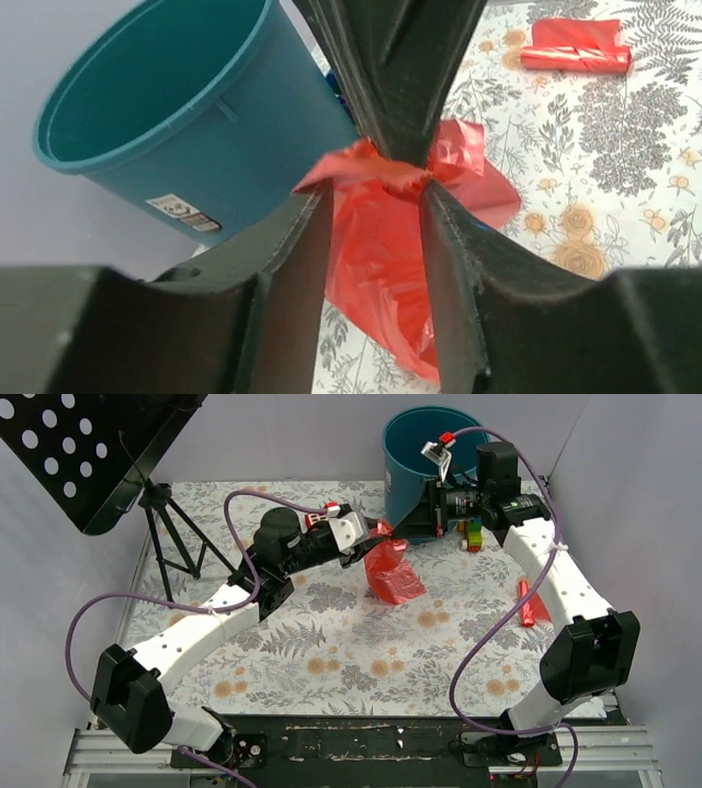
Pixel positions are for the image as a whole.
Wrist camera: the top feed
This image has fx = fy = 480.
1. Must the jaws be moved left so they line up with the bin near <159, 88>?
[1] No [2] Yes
[2]
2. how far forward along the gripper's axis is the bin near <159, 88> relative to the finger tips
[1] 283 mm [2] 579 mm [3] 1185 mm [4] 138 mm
[1]
